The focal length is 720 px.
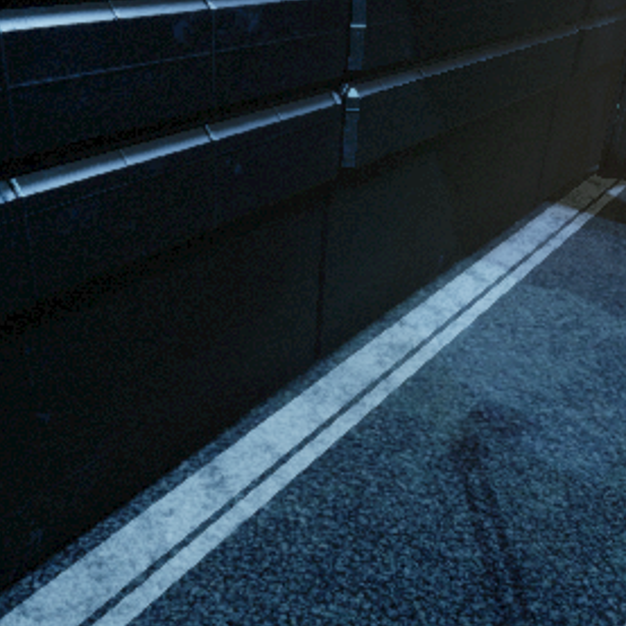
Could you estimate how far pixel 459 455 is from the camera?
22.8 ft

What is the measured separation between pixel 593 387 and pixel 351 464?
9.79 ft

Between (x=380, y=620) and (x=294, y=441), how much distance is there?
1.96 m

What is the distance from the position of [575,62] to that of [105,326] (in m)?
8.72

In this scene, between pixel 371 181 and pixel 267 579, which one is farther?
pixel 371 181

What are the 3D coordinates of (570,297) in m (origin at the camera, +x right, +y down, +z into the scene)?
(3.48, -0.23, 9.57)

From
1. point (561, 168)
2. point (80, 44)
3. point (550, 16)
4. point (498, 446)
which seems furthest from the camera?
point (561, 168)

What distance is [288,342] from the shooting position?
7377 mm

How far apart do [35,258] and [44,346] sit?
812mm

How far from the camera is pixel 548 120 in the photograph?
36.5 ft

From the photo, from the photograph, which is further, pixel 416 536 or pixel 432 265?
pixel 432 265

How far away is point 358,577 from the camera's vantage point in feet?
18.9

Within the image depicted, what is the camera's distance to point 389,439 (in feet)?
23.3

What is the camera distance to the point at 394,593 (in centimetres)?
566

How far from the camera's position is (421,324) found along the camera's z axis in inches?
349

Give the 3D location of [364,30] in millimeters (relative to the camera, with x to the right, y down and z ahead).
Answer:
(463, -2485, 6098)

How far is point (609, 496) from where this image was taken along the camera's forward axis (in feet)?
21.5

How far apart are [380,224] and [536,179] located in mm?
4848

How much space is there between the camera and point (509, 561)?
593 cm

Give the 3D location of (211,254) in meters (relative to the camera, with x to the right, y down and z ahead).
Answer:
(-0.82, -0.50, 5.95)

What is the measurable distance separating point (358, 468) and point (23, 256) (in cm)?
365

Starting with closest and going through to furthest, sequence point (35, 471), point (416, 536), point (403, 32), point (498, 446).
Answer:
1. point (35, 471)
2. point (416, 536)
3. point (403, 32)
4. point (498, 446)
